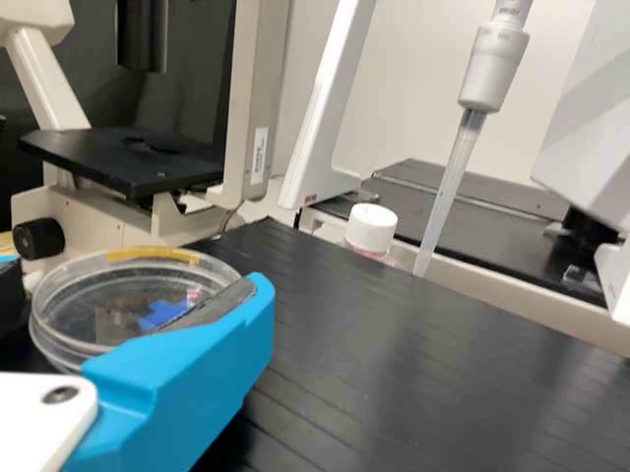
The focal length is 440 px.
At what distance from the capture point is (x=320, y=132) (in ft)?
1.309

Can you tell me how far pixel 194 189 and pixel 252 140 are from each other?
0.227 feet

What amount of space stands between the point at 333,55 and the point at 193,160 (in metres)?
0.160

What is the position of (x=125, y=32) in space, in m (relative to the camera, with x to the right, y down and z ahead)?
(-0.172, -0.184, 0.406)

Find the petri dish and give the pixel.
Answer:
(94, 300)

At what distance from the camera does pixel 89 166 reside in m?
0.362

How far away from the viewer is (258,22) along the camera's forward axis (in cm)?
33.9

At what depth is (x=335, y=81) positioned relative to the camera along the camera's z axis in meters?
0.388

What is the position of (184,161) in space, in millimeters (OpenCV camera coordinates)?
(-121, -69, 414)

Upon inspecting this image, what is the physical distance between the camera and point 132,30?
15.93 inches

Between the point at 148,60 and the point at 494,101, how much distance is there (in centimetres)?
30.9

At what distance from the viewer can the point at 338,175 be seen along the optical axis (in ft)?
1.505

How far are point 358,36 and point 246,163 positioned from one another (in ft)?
0.495

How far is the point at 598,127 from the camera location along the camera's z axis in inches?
17.10

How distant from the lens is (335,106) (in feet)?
1.327
